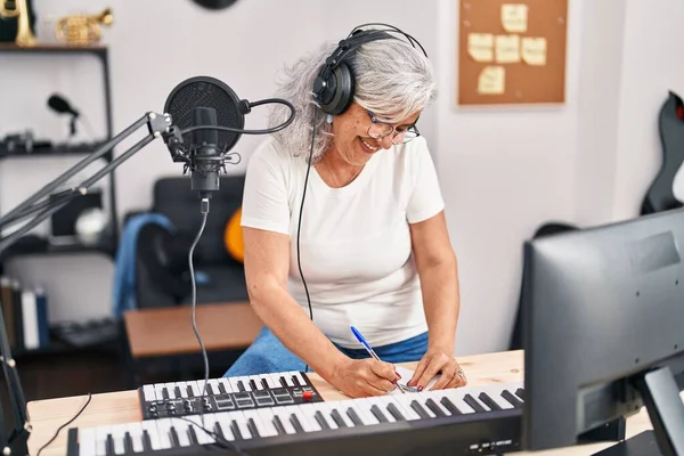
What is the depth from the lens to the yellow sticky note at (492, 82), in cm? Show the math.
Edge pixels: (491, 65), (491, 94)
Real size parallel to the image plane ≈ 11.0 cm
Size in the image = 94 - 65 = 29 px
Focal length ≈ 800 px
Depth = focal length * real size / size in the image = 800 * 11.0 / 29 = 303.4 cm
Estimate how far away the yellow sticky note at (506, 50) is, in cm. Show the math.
Edge pixels: (507, 35), (507, 63)
Real size parallel to the image plane ≈ 10.5 cm
Size in the image = 63 - 35 = 28 px
Depth = focal length * real size / size in the image = 800 * 10.5 / 28 = 300.0 cm
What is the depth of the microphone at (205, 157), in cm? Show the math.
Edge pixels: (207, 107), (207, 198)
Real size parallel to the image plane ≈ 13.6 cm
Size in the image = 198 - 107 = 91 px
Depth = focal length * real size / size in the image = 800 * 13.6 / 91 = 119.6 cm
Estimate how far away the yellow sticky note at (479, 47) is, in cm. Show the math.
Edge pixels: (480, 33), (480, 62)
Real size parallel to the image plane ≈ 10.8 cm
Size in the image = 62 - 33 = 29 px
Depth = focal length * real size / size in the image = 800 * 10.8 / 29 = 297.9 cm
